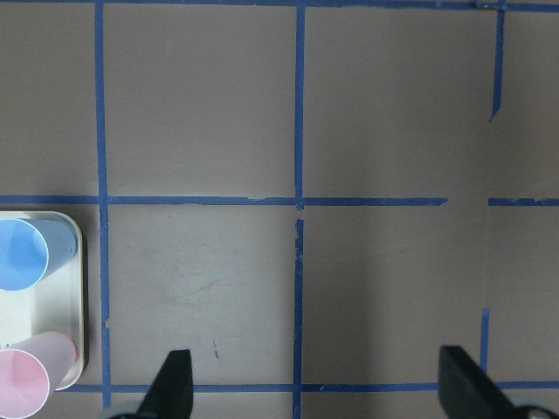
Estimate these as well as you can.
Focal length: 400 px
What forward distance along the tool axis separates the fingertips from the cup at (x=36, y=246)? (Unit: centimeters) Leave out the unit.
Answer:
32.2
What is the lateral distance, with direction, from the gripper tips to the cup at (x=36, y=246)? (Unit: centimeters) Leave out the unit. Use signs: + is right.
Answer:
-31.0
